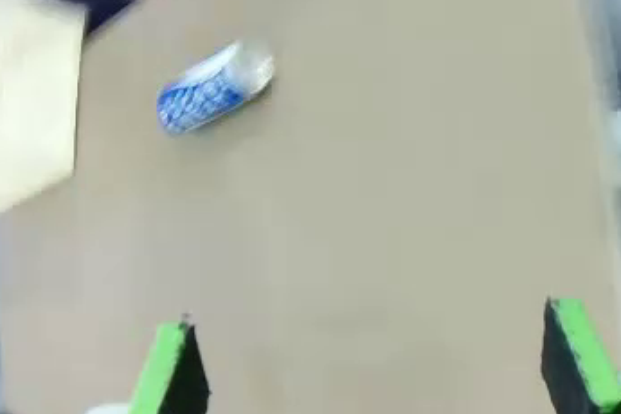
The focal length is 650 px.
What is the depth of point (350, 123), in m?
0.547
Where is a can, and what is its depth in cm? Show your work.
Position in the image: (233, 76)
Opposite edges: (202, 61), (227, 113)
Apparent span = sqrt((227 - 202)^2 + (113 - 61)^2) = 58 px
True span: about 5.7 cm
Distance = focal length * true span / apparent span = 650 * 5.7 / 58 = 63.9 cm
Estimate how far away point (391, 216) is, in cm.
50.2
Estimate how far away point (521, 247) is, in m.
0.427
